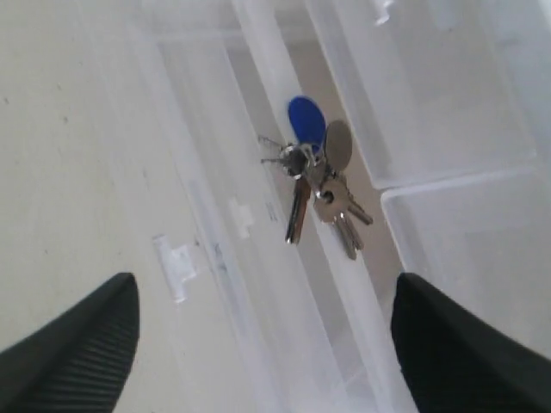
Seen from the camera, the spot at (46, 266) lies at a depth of 24.5 centimeters.
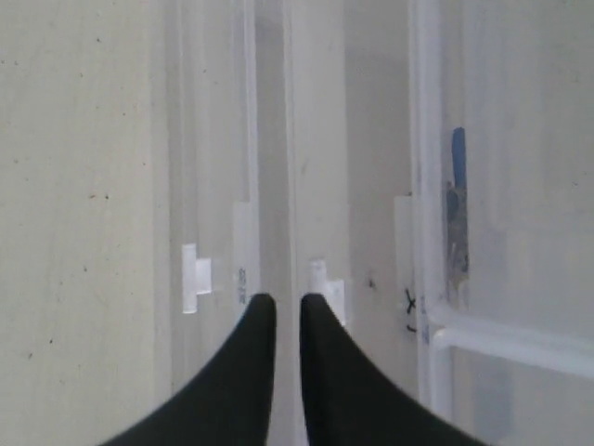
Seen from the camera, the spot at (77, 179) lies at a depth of 19.6 centimeters.
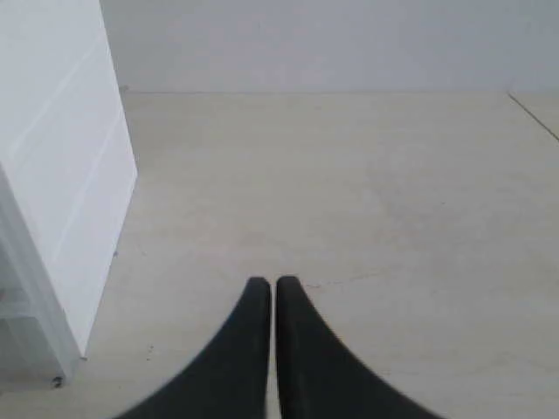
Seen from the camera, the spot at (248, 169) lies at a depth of 49.3 centimeters.
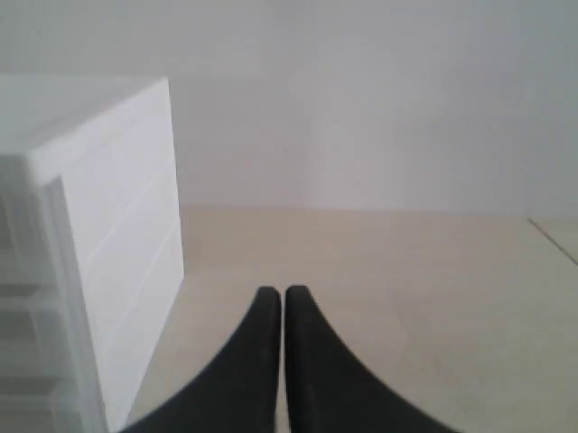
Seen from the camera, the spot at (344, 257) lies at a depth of 58.5 centimeters.
